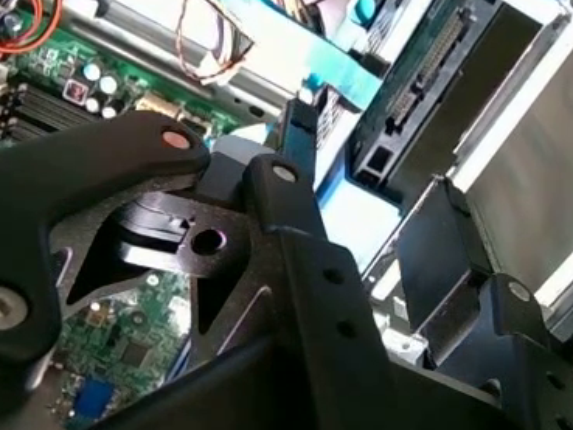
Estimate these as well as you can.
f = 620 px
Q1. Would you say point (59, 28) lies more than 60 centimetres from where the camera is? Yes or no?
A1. No

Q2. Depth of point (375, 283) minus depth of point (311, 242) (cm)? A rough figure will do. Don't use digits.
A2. Eleven centimetres

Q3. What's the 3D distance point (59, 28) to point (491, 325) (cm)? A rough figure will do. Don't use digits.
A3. Twenty-seven centimetres

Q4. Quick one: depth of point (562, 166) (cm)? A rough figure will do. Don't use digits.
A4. Twenty-five centimetres

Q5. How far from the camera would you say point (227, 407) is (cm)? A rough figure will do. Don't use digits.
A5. Seven centimetres

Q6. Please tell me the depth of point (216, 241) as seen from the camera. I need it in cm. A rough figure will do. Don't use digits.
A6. Eleven centimetres

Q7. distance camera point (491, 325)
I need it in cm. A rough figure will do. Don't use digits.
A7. Eleven centimetres

